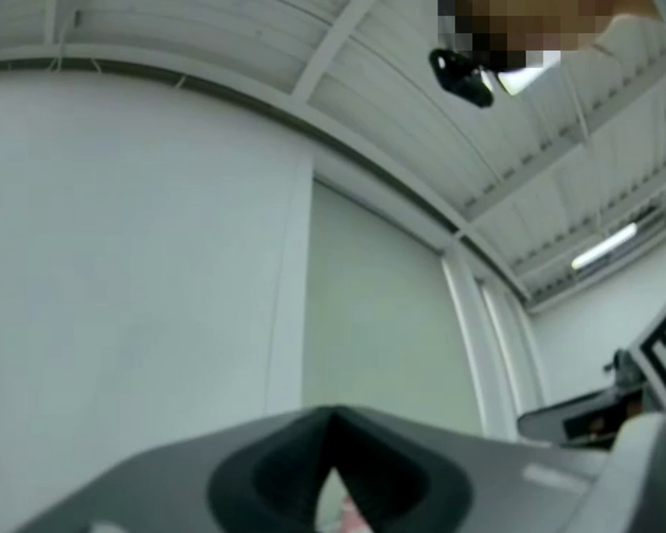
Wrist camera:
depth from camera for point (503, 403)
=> Its depth is about 1112 mm.
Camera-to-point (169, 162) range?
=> Roughly 672 mm from the viewpoint.
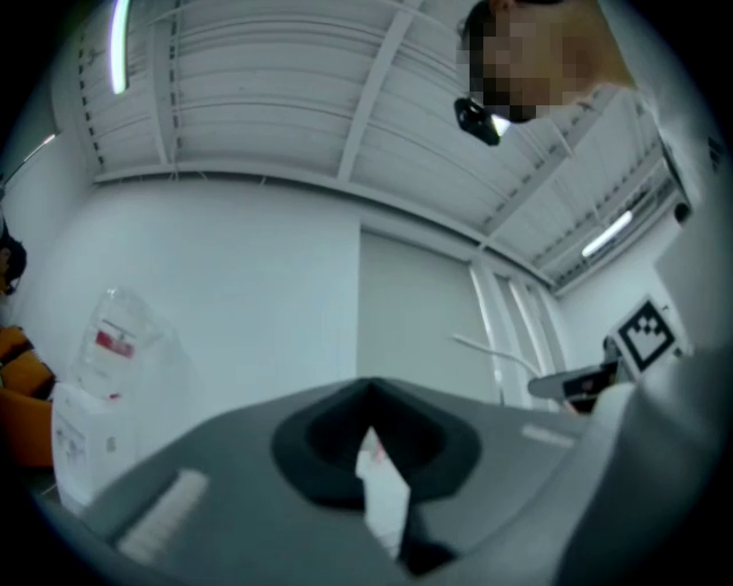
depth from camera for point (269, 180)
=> Its depth is about 1376 mm.
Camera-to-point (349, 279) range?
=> Roughly 1082 mm from the viewpoint.
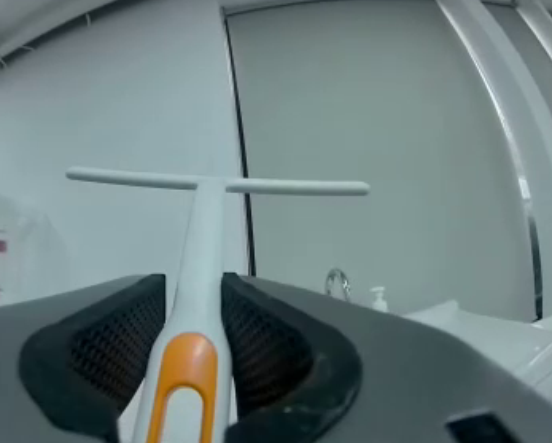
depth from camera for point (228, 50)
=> Its depth is about 1016 mm.
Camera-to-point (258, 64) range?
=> Roughly 1093 mm from the viewpoint.
